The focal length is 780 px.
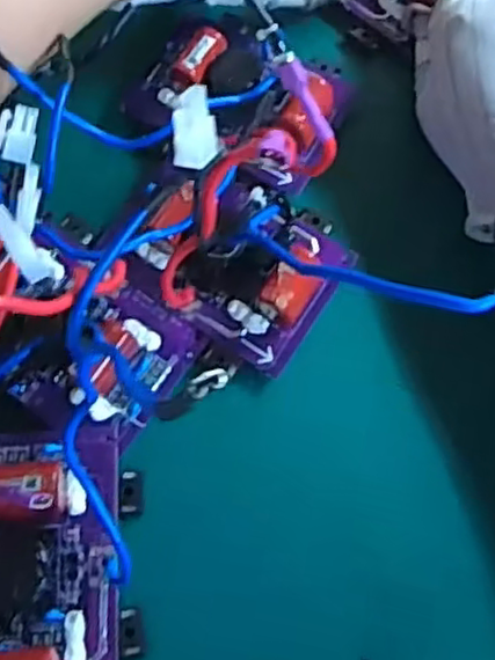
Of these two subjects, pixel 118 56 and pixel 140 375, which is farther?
pixel 118 56

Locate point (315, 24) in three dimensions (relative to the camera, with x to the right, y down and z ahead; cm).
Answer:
(3.5, -15.6, 38.1)

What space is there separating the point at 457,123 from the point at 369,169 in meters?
0.071

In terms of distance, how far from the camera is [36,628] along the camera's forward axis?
299 millimetres

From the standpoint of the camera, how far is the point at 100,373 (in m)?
0.320

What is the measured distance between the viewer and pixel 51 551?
0.997 ft

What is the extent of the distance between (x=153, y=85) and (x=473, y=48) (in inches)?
5.90

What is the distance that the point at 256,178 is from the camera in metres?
0.345

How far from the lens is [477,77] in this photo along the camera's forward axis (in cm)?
30.8

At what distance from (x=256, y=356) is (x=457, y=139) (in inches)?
4.90

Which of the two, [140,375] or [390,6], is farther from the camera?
[390,6]

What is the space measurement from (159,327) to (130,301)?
0.64 inches

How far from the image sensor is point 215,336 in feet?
1.083

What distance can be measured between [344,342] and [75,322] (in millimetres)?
144

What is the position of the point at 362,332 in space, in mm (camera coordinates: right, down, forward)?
(48, 0, 330)

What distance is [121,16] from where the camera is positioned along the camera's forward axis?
12.06 inches

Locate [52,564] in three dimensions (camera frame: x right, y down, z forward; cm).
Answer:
(-7.1, 8.4, 30.3)

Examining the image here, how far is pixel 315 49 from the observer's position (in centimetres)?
37.6

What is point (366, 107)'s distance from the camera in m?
0.384

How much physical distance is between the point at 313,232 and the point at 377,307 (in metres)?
0.044

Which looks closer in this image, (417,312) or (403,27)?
(417,312)
